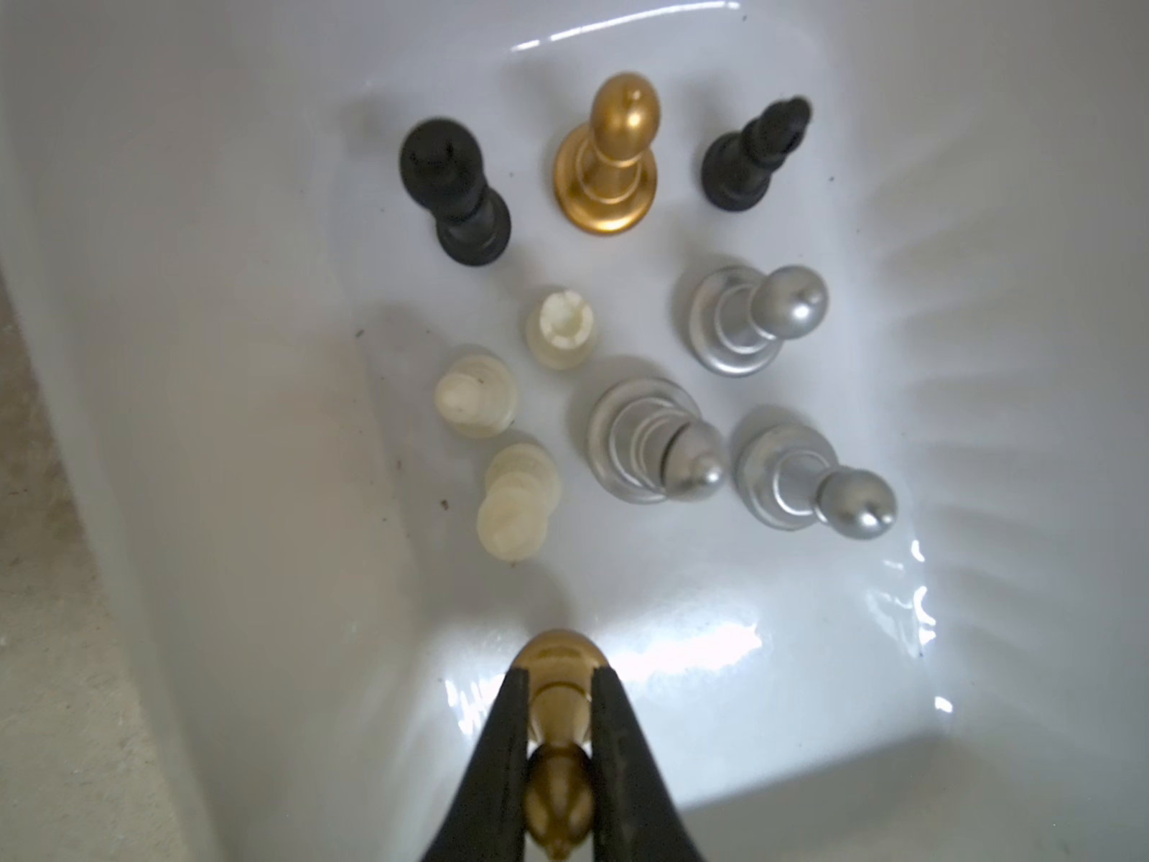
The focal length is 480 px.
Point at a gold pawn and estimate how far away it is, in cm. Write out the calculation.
Location: (605, 163)
Opposite edges: (602, 233), (609, 79)
Apparent size = √((609 − 602)² + (233 − 79)²) = 154 px
Real size ≈ 3.3 cm
Distance from the camera = focal length × real size ÷ apparent size = 480 × 3.3 ÷ 154 = 10.3 cm
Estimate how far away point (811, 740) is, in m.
0.135
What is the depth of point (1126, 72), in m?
0.071
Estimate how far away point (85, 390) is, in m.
0.062
